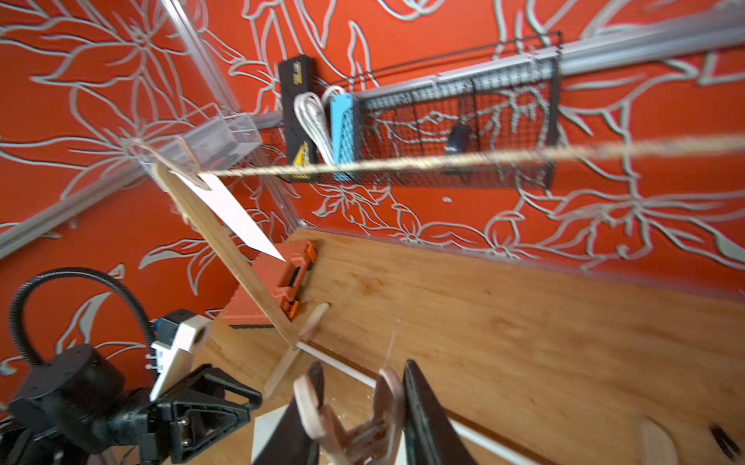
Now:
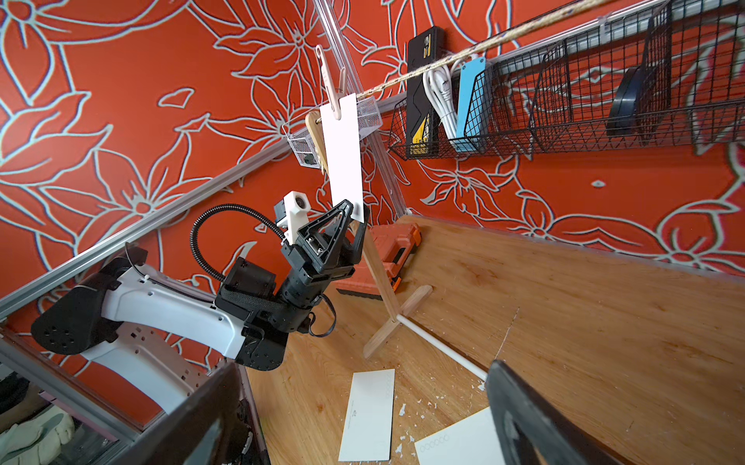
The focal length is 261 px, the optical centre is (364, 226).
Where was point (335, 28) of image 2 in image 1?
[191, 30]
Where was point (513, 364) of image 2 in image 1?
[398, 365]
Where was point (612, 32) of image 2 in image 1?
[441, 91]
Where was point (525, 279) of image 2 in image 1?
[405, 284]
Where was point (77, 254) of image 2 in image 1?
out of view
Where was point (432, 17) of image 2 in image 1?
[299, 43]
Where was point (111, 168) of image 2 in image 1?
out of view
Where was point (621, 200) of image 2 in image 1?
[462, 212]
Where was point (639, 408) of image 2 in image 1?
[479, 378]
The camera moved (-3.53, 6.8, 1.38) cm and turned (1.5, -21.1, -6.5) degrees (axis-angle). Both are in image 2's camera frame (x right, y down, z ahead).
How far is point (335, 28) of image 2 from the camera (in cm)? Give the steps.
Match in image 1: (191, 30)
Lens distortion: small, but non-square pixels can throw off triangulation
Depth by eye ≈ 80.5 cm
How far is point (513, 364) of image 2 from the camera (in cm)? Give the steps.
Match in image 1: (398, 365)
Lens distortion: small, but non-square pixels can throw off triangulation
Depth by eye ≈ 44.0 cm
